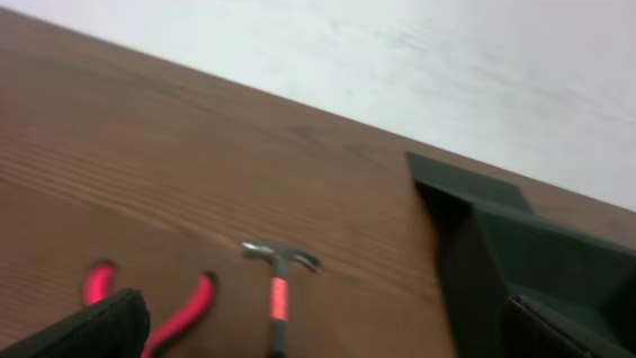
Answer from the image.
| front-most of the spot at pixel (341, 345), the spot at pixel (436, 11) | spot at pixel (341, 345) |
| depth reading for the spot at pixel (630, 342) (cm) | 34.2 |
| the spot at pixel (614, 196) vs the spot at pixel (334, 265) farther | spot at pixel (614, 196) |
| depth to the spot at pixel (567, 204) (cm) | 59.9 |
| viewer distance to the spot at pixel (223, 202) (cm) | 36.2 |
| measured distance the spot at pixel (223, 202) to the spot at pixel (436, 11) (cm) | 39.8 |
